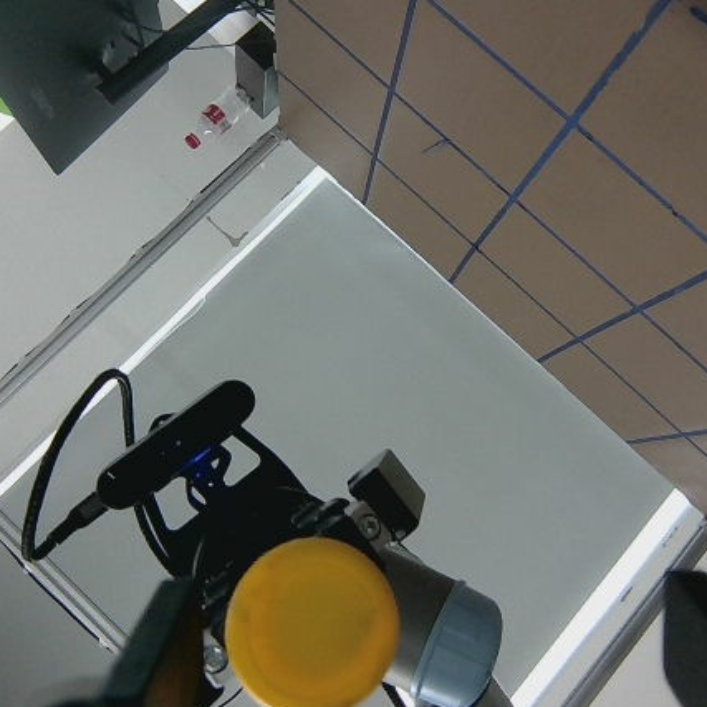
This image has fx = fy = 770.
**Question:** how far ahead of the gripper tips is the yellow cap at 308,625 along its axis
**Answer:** About 30 millimetres

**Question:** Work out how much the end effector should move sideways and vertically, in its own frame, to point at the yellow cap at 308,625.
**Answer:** 28 millimetres to the left, 21 millimetres down

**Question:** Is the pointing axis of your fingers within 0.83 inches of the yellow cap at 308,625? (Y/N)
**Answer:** N

